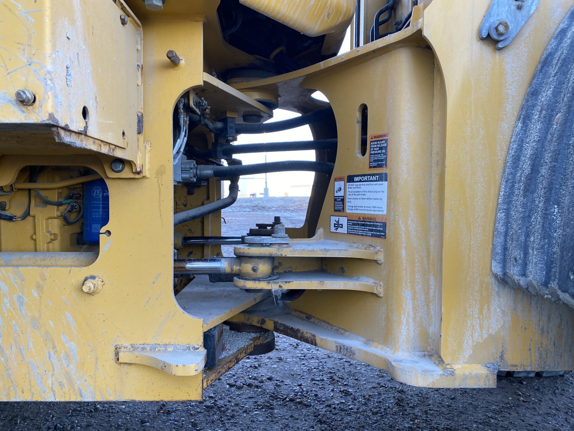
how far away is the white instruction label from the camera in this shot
215 cm

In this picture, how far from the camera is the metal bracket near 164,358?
191 cm

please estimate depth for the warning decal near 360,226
218 cm

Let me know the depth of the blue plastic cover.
213 cm

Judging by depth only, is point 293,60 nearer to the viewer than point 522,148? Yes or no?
No

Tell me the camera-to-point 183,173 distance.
222 cm

